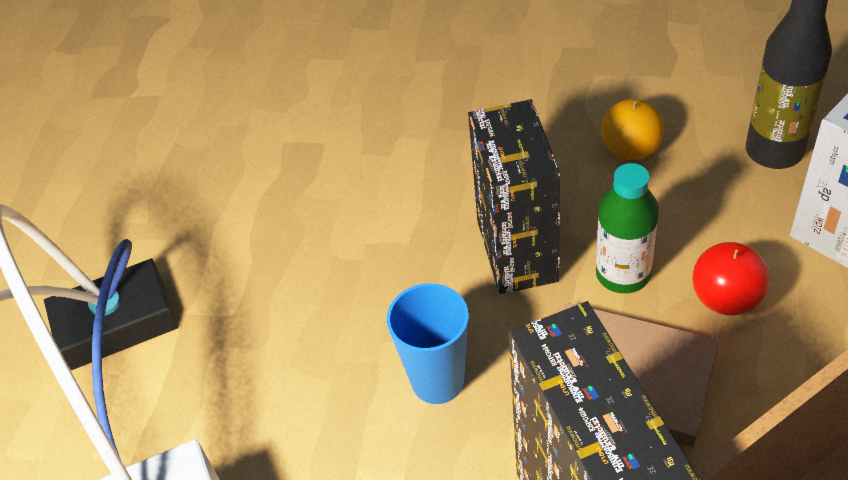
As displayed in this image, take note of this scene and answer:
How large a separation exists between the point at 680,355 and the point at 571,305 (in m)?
0.11

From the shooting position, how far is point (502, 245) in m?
0.96

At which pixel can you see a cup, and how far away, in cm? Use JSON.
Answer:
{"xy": [431, 327], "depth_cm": 94.1}

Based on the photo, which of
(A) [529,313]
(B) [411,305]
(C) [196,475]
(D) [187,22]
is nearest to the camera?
(C) [196,475]

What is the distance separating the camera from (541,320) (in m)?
0.73

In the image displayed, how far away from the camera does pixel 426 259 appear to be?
1.05 m

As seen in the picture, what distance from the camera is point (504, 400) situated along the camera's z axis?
3.096 feet

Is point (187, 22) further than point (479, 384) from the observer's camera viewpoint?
Yes

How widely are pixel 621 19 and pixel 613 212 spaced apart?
0.41 metres

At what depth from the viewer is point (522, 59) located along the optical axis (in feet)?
4.02

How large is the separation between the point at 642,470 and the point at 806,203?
435mm

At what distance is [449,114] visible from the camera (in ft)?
3.87

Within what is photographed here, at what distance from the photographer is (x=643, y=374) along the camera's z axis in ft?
3.03

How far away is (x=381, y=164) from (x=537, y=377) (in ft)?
1.60

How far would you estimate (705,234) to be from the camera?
3.410 feet

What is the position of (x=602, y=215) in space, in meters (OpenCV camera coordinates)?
(0.160, -0.022, 0.942)

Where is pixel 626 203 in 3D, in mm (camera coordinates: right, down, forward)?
(177, -32, 920)

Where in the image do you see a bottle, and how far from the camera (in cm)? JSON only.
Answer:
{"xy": [626, 231], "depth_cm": 93.2}

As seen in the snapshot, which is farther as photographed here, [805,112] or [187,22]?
[187,22]
